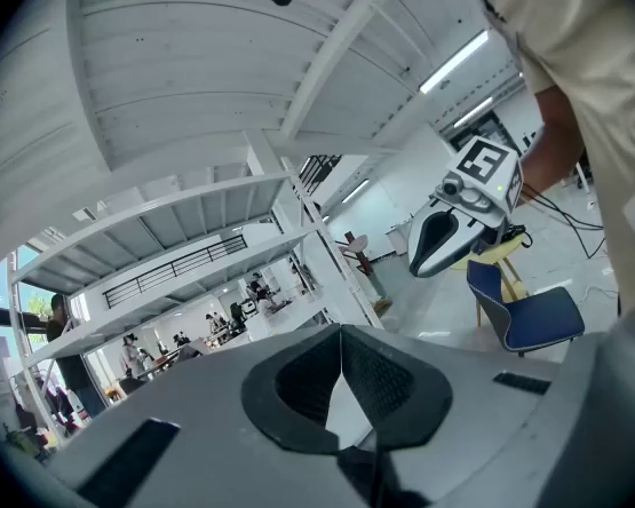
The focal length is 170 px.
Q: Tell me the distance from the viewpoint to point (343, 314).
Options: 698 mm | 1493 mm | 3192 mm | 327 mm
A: 1493 mm
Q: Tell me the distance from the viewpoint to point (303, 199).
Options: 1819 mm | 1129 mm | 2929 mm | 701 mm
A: 1129 mm
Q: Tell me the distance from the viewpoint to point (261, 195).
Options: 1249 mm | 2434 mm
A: 1249 mm
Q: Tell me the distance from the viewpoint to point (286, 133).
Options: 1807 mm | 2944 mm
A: 1807 mm
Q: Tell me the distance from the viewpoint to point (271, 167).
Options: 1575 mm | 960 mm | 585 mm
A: 1575 mm
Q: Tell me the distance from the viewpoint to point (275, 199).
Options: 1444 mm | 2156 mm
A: 1444 mm
